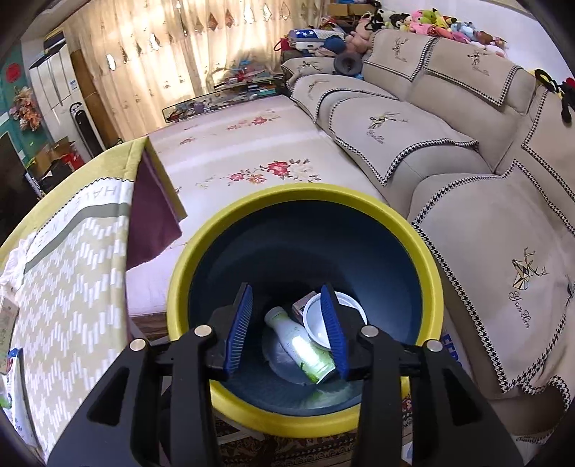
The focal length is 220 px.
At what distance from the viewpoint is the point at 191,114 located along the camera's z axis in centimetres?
193.7

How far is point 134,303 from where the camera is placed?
679 millimetres

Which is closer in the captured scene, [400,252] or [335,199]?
[400,252]

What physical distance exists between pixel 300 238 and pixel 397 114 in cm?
90.7

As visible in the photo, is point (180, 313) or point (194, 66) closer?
point (180, 313)

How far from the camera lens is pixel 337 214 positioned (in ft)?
0.805

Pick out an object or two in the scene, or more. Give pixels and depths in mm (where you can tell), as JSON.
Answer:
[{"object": "yellow-rimmed bin", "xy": [252, 212], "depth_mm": 239}, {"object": "white lid", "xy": [316, 323]}, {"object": "green-white bottle", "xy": [302, 347]}, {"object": "beige sofa", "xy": [467, 151]}]

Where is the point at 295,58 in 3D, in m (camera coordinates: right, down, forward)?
(0.087, -1.554, 1.482)

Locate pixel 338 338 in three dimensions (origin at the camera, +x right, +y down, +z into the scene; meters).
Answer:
(0.021, 0.041, 0.080)

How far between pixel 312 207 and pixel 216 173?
1032mm

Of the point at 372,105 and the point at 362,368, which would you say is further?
the point at 372,105

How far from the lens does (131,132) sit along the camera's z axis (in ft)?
6.763

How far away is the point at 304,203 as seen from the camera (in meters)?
0.246

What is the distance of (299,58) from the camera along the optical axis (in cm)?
145.9

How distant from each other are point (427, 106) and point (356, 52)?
0.978 meters

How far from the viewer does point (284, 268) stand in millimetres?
307

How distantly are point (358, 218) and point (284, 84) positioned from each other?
2281 mm

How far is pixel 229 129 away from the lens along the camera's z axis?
152.6 cm
